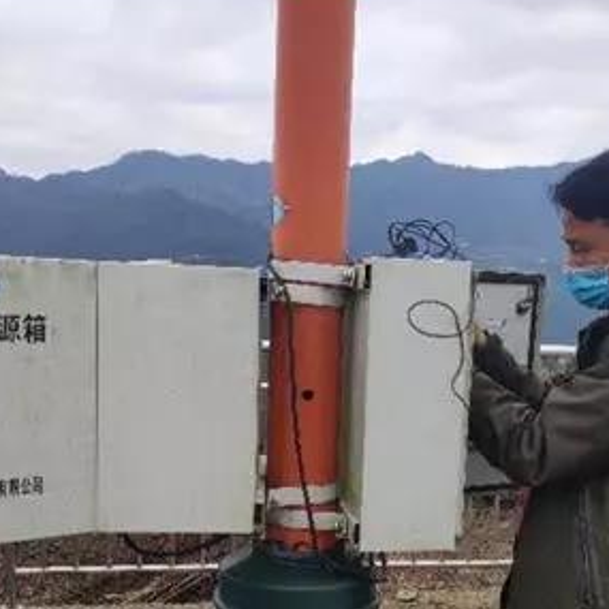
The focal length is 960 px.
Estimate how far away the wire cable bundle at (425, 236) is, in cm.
237.5
